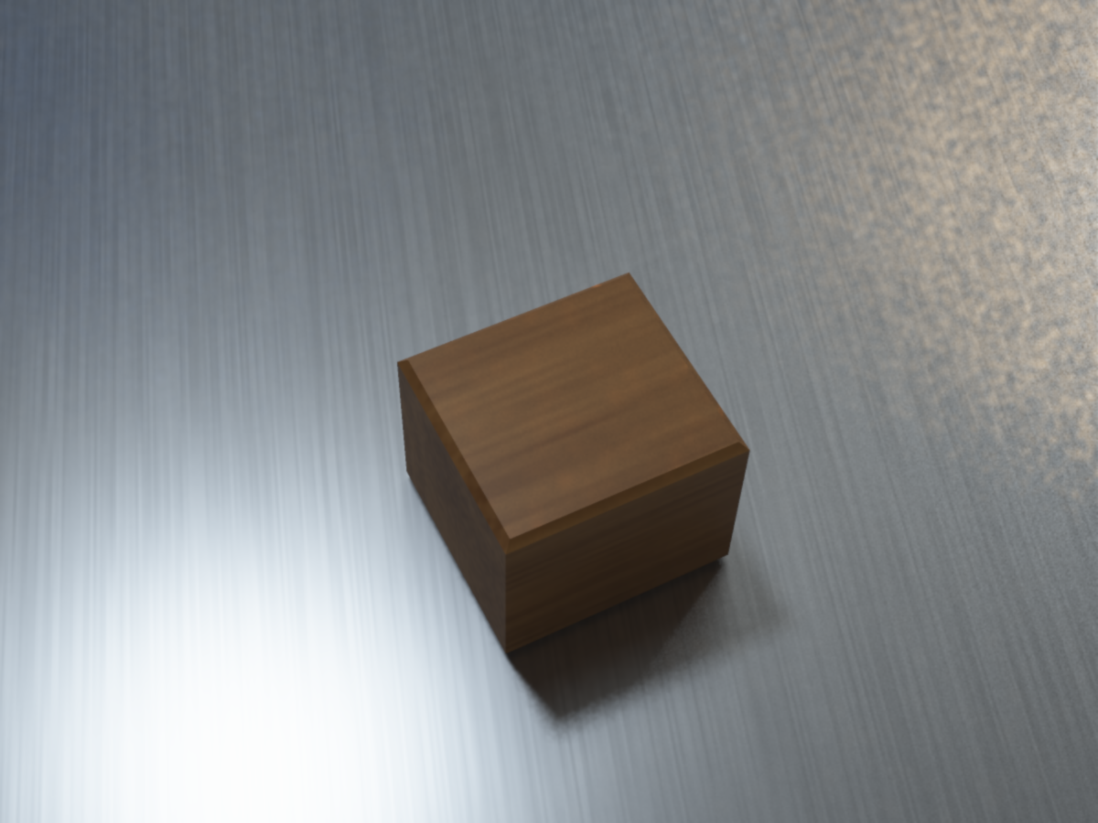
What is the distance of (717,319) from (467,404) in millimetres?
70

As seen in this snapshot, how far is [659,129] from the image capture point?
342 millimetres

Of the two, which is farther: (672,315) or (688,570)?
(672,315)

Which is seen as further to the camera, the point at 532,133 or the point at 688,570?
the point at 532,133

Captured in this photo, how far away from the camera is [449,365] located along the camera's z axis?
0.27 metres

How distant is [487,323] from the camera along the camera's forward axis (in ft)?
1.03

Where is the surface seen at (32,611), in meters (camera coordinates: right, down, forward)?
(-0.082, 0.032, 0.279)

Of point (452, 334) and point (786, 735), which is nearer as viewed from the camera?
point (786, 735)

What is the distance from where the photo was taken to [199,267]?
32.0 cm

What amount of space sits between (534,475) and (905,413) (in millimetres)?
81

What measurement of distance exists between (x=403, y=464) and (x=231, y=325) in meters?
0.04

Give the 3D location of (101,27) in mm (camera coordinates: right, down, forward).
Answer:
(-91, -78, 355)

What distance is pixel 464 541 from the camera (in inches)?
10.71

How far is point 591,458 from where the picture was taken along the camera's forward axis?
10.13 inches

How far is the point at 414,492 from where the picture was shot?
29.3cm

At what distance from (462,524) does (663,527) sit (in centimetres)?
3.1

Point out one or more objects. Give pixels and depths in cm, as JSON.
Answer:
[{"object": "block", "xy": [570, 458], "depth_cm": 25.7}]

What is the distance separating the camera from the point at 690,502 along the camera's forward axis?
0.26m
